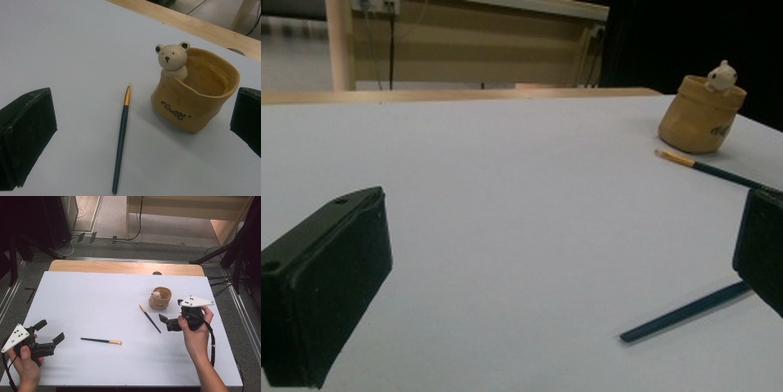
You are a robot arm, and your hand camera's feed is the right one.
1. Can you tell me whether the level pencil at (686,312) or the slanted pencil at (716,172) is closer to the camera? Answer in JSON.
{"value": "level pencil"}
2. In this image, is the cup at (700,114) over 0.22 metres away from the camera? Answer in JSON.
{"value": true}
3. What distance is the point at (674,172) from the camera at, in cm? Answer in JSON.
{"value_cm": 37.5}
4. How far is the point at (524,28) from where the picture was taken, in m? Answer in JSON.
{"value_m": 1.723}
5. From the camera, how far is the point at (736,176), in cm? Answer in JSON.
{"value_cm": 38.1}
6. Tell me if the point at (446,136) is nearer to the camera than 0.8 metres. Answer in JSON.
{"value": true}
